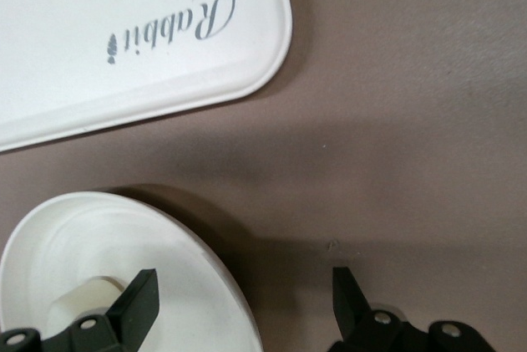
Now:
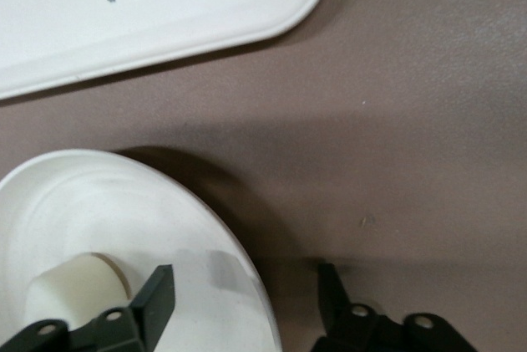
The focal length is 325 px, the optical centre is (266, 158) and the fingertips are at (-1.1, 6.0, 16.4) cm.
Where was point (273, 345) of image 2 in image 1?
[255, 342]
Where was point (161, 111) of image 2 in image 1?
[157, 154]
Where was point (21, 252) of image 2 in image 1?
[40, 278]
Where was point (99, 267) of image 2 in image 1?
[108, 289]
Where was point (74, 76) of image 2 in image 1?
[82, 128]
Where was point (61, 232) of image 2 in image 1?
[74, 259]
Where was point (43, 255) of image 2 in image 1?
[60, 279]
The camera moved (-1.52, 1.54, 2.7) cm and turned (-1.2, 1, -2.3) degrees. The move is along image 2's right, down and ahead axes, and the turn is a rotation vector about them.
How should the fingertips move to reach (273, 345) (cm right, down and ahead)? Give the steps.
Match in image 1: (255, 342)
Lens distortion: small
Without the rotation = (255, 342) rotated by (1.2, -1, 2.3) degrees = (242, 333)
Parallax in x = 242 - 273 = -31 px
Pixels from centre = 242 - 266 = -24 px
Depth = (focal length · move right - pixels from centre · move ahead) / parallax = (325 · (-1.52) - (-24) · 2.7) / (-31) = (-494 - (-64.8)) / (-31) = -429.2 / (-31) = 13.8 cm
Right of the camera = (x - centre x) · depth / focal length = (273 - 266) · 13.8 / 325 = 0.3 cm
Down from the camera = (y - centre y) · depth / focal length = (345 - 158) · 13.8 / 325 = 7.9 cm
Offset = (right, down, depth) - fingertips = (0.3, 7.9, 13.8) - (-1.1, 6.0, 16.4) = (1.4, 1.9, -2.6) cm
Between the fingers? maybe
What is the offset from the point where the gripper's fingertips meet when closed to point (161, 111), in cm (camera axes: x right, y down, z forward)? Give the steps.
Match in image 1: (157, 154)
Lens distortion: small
Without the rotation = (157, 154) rotated by (1.2, -1, 2.3) degrees = (151, 143)
Parallax in y = 143 - 111 = 32 px
Pixels from centre = 143 - 158 = -15 px
Depth = (focal length · move down - pixels from centre · move ahead) / parallax = (325 · 1.54 - (-15) · 2.7) / 32 = (500.5 - (-40.5)) / 32 = 541 / 32 = 16.9 cm
Right of the camera = (x - centre x) · depth / focal length = (161 - 266) · 16.9 / 325 = -5.5 cm
Down from the camera = (y - centre y) · depth / focal length = (111 - 158) · 16.9 / 325 = -2.4 cm
Offset = (right, down, depth) - fingertips = (-5.5, -2.4, 16.9) - (-1.1, 6.0, 16.4) = (-4.4, -8.4, 0.5) cm
Between the fingers? no
